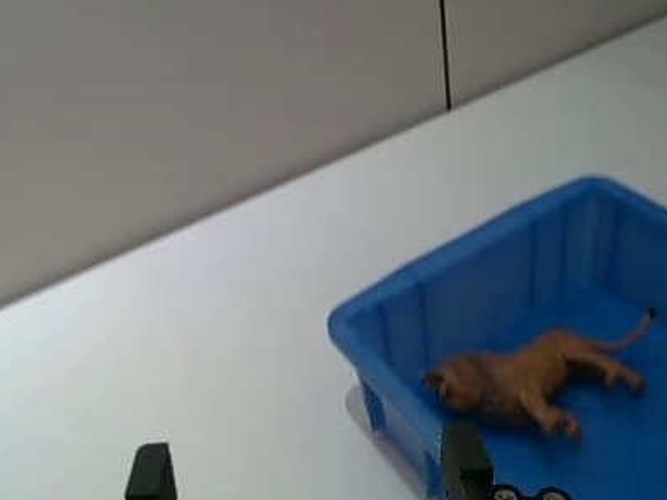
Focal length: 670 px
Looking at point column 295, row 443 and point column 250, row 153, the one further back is point column 250, row 153.
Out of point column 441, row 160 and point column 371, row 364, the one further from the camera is point column 441, row 160.
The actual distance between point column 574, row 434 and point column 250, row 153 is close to 0.318 m.
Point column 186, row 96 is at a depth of 0.476 m.
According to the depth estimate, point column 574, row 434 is 0.314 m from the camera.
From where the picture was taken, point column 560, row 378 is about 0.331 m away.
